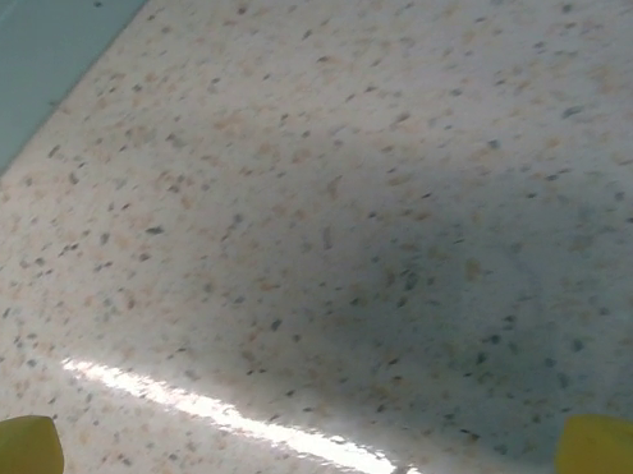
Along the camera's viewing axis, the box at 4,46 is 128 millimetres out.
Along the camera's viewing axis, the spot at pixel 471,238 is 139 millimetres out.
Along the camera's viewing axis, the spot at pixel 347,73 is 147 millimetres out.
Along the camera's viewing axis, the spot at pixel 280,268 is 147 millimetres out.
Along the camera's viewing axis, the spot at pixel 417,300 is 140 millimetres out.
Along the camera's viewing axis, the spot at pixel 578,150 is 135 millimetres out.
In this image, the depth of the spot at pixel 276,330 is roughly 147 millimetres.
